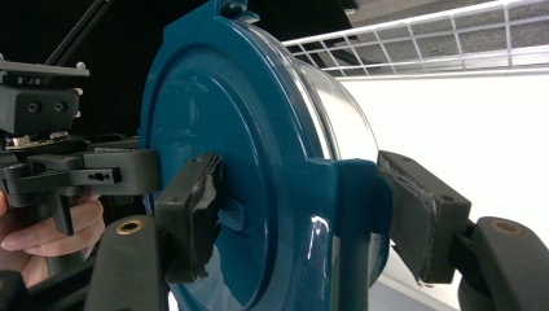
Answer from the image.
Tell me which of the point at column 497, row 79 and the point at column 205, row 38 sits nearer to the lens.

The point at column 205, row 38.

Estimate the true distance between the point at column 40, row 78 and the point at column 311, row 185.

About 21.9 centimeters.

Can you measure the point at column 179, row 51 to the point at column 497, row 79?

About 19.6 centimeters.

